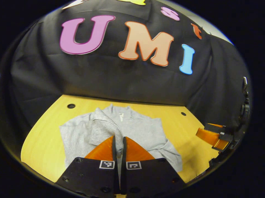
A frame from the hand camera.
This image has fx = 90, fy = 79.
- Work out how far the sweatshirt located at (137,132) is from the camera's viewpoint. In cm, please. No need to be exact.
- Roughly 37 cm
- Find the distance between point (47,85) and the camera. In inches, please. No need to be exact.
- Roughly 15 in
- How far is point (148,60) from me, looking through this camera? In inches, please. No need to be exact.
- Roughly 18 in
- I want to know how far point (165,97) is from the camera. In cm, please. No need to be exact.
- Roughly 62 cm
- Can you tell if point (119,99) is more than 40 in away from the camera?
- No
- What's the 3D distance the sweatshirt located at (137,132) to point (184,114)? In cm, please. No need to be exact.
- Roughly 48 cm
